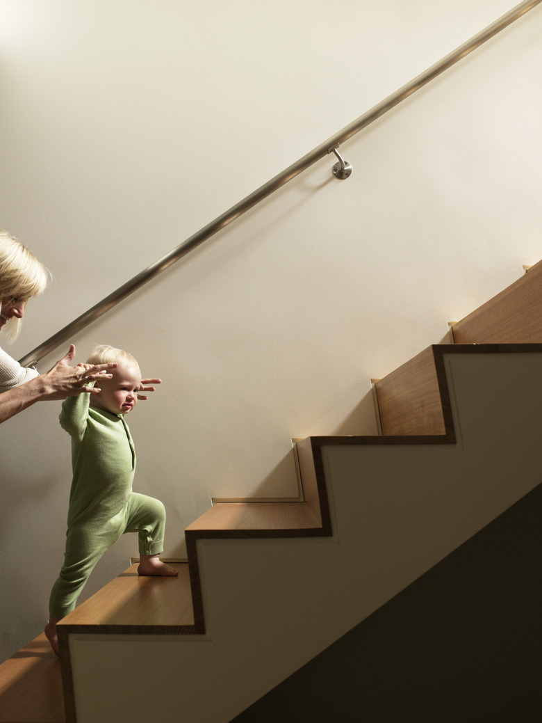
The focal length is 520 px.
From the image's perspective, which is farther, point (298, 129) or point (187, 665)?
point (298, 129)

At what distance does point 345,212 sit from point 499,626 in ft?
3.68

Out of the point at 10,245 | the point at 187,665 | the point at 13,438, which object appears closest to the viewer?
the point at 187,665

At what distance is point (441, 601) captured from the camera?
125 centimetres

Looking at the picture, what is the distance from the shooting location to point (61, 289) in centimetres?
139

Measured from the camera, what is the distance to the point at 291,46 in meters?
1.51

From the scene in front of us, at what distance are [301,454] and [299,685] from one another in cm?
53

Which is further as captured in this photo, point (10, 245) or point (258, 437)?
point (258, 437)

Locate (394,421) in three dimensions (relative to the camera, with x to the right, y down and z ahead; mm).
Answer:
(285, 138, 1197)

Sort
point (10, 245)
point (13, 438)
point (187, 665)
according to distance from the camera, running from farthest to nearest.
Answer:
point (13, 438) > point (10, 245) > point (187, 665)

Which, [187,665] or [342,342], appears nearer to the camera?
[187,665]

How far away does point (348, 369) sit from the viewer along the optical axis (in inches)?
54.2

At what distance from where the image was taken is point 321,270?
1420 mm

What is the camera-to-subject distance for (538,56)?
1541 mm

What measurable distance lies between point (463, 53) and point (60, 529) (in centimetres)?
166

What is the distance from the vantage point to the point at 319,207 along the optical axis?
1451mm

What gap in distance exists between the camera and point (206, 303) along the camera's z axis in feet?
4.58

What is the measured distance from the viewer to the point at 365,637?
4.04 ft

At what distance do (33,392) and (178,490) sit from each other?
52 centimetres

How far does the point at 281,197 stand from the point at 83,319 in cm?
63

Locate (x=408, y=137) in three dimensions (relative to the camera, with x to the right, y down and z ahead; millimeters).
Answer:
(394, -642, 1486)

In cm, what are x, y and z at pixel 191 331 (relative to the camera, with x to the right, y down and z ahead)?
(-21, -8, 138)

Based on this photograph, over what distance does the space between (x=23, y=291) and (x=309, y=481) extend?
71cm
